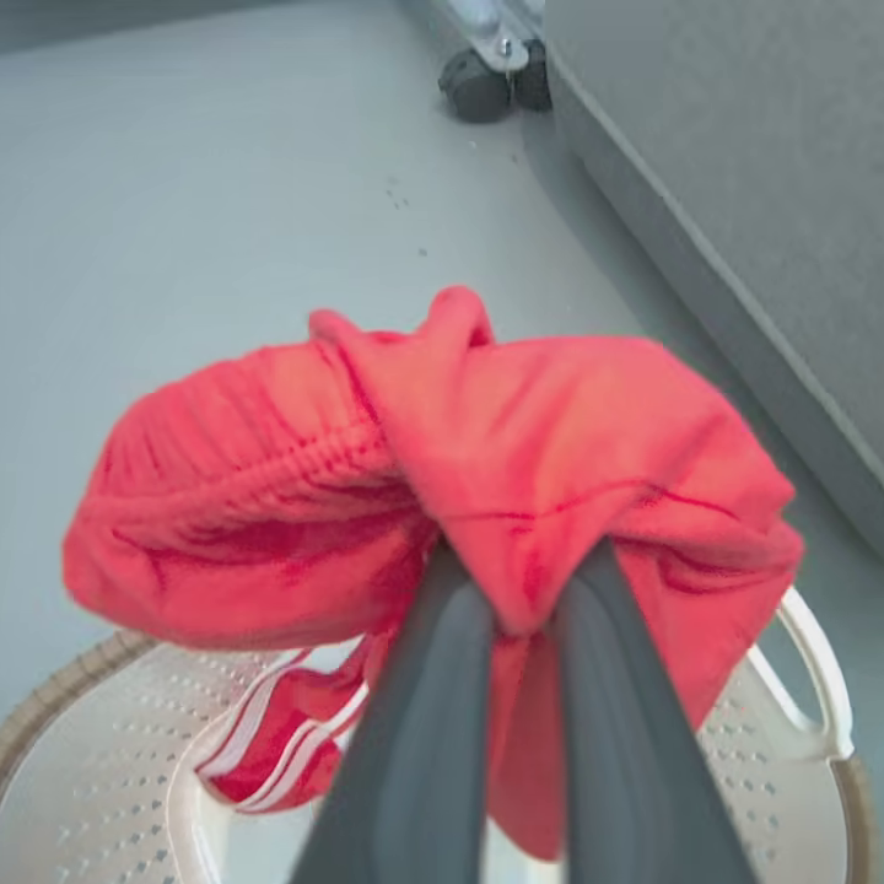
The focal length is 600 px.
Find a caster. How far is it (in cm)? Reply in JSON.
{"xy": [475, 87], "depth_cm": 53.0}
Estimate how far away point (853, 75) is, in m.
0.275
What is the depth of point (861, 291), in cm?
31.1
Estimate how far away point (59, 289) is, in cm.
41.0
